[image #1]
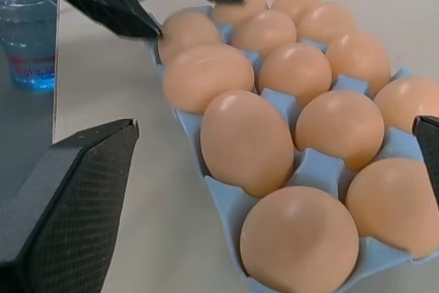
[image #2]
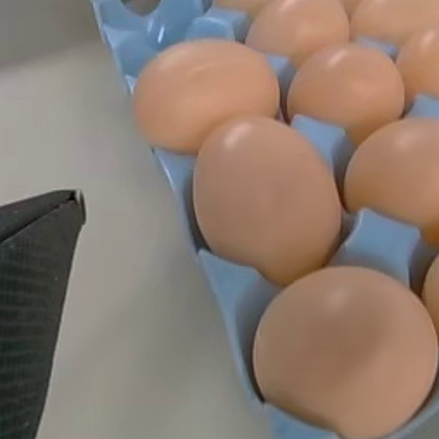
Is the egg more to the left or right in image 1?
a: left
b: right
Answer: b
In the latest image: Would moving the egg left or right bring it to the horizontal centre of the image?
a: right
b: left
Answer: b
